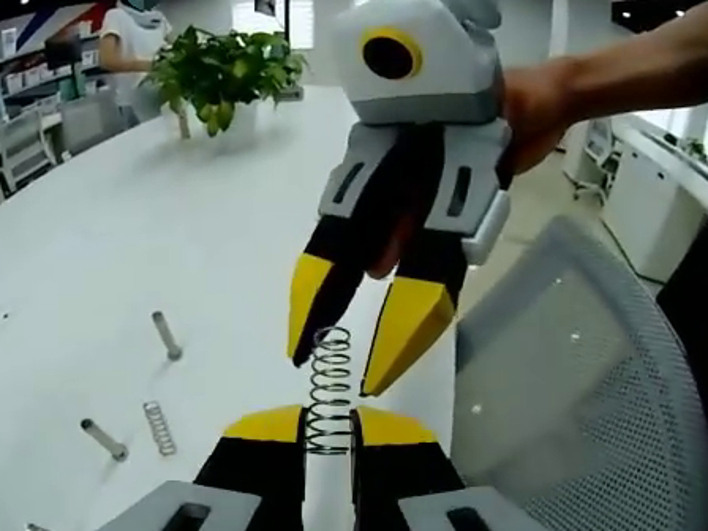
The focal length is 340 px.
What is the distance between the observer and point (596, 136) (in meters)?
2.256

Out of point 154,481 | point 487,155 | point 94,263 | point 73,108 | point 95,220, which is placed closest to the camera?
point 487,155

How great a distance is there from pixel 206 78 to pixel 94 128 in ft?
8.662

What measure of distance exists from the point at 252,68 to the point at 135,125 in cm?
93.7

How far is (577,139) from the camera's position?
2.648 meters

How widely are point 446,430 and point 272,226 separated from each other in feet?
1.202

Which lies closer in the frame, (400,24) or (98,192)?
(400,24)

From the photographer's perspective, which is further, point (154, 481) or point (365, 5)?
point (154, 481)

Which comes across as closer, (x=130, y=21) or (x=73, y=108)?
(x=130, y=21)

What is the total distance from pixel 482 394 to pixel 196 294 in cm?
33.4

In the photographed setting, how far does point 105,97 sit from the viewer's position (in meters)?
2.180

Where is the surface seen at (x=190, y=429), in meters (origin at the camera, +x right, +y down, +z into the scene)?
(-0.135, 0.139, 0.233)

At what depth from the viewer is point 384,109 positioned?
15.1 cm

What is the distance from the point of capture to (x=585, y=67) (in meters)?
0.163

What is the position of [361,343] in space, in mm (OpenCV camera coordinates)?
(7, 77, 325)

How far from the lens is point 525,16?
11.586 feet

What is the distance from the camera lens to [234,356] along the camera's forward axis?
0.301 meters

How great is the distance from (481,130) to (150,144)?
104.6 centimetres

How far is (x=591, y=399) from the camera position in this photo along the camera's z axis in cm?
20.6

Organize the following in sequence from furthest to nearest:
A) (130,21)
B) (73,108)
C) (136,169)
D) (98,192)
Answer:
1. (73,108)
2. (130,21)
3. (136,169)
4. (98,192)

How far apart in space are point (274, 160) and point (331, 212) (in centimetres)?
62.1

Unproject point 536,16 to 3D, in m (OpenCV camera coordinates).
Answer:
(2.866, -3.740, 3.469)

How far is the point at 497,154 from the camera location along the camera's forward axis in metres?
0.128
